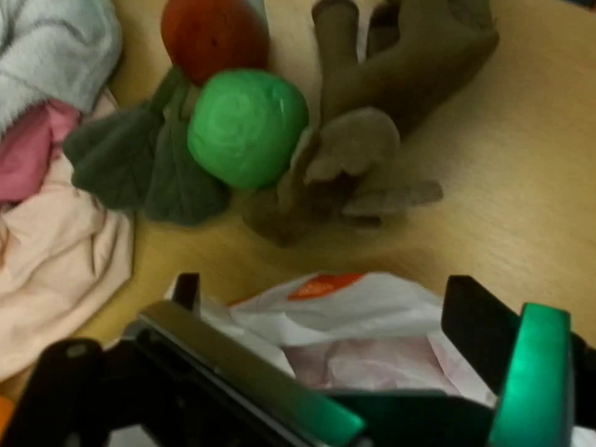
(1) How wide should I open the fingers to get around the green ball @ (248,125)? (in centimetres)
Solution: Around 6.9 cm
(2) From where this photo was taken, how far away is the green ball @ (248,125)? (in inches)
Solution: Around 10.8 in
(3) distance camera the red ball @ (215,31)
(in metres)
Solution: Around 0.309 m
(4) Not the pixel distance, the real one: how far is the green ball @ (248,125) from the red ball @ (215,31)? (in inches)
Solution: Around 3.2 in
